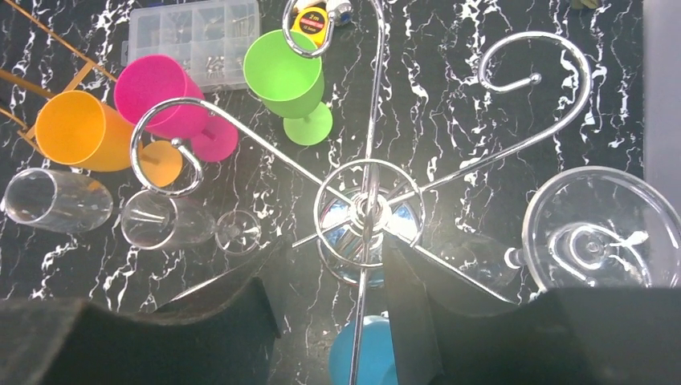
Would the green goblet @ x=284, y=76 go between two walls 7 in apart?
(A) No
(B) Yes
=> (B)
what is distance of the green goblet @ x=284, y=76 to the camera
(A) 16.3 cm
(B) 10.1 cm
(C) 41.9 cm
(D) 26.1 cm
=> (C)
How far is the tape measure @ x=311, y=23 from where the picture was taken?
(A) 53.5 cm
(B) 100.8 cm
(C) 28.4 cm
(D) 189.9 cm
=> (A)
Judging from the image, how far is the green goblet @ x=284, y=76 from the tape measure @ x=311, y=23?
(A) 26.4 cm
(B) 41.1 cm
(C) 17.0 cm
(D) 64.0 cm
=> (C)
